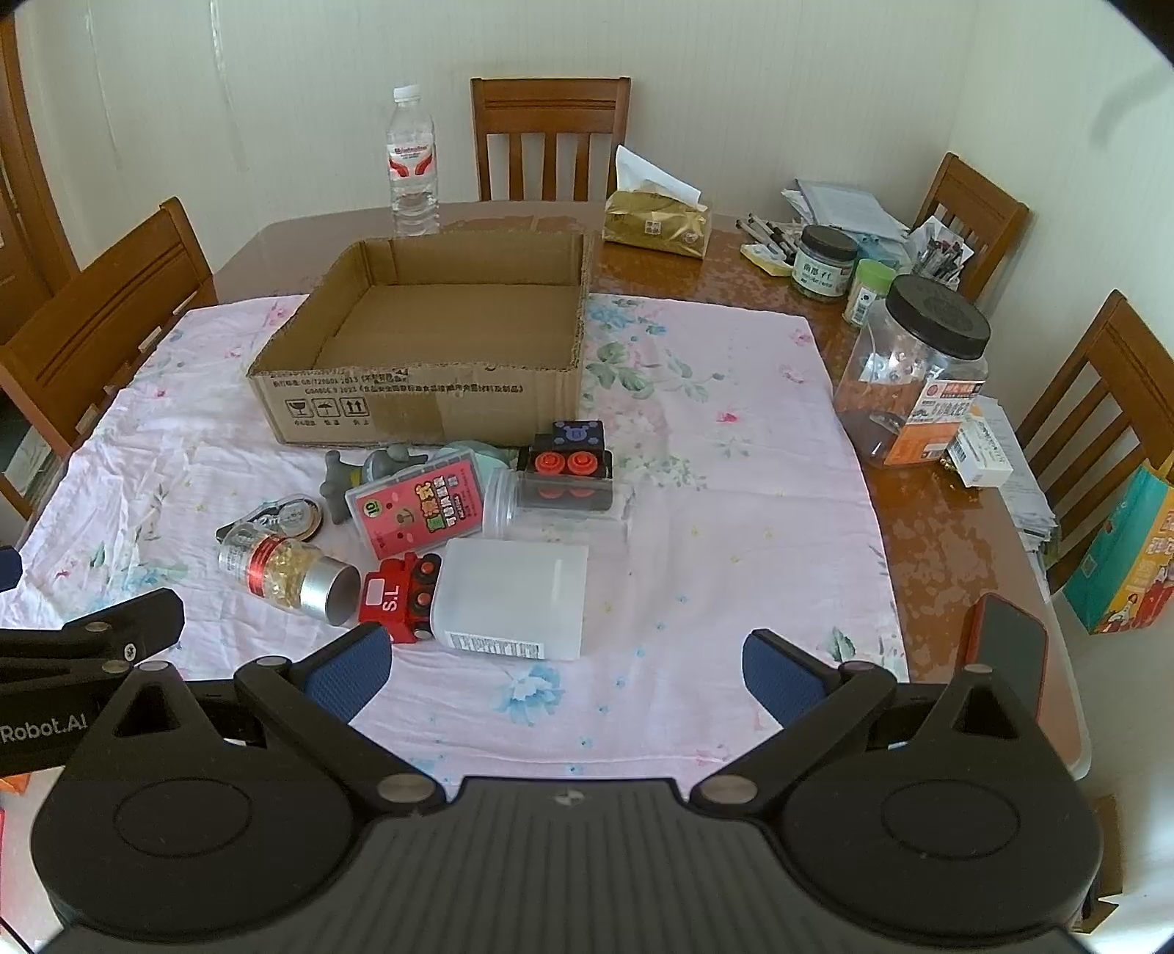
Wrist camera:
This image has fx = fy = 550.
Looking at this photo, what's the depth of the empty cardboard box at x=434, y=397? 14.7 in
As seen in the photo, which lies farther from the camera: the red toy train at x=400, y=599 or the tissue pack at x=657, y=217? the tissue pack
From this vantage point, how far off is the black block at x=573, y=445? 14.5 in
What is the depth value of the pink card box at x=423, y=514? 13.7 in
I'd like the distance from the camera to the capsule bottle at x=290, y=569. 11.7 in
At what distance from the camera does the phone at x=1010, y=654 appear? 11.4 in
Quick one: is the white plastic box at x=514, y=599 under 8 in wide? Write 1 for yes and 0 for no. 1
